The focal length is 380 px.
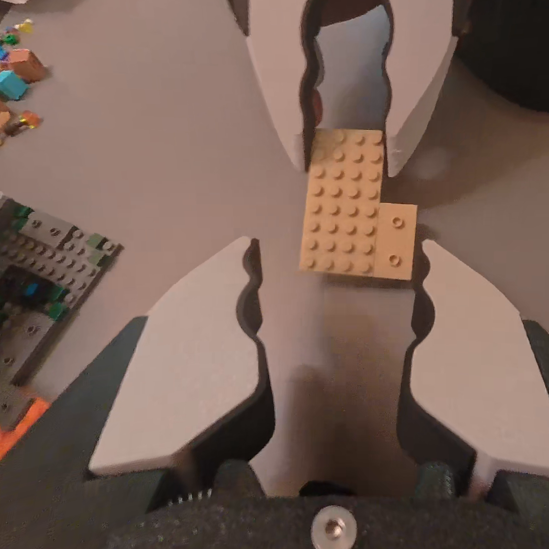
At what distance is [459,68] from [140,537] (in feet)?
0.81

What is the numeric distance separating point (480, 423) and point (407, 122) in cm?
11.9

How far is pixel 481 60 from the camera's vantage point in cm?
18.7

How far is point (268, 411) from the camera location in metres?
0.08

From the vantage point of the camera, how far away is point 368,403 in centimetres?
14.6

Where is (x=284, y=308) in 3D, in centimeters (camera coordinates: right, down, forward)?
(0.7, 1.6, 17.6)

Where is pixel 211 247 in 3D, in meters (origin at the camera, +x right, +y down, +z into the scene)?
(-0.030, -0.014, 0.206)

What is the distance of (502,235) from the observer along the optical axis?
0.505ft

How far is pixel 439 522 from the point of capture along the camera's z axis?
0.155 feet

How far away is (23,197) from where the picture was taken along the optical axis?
10.75 inches

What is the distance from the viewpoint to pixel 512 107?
17.9 centimetres

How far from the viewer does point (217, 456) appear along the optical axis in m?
0.07

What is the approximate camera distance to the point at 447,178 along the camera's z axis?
176mm

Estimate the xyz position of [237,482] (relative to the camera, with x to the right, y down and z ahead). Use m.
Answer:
(-0.005, 0.031, 0.059)
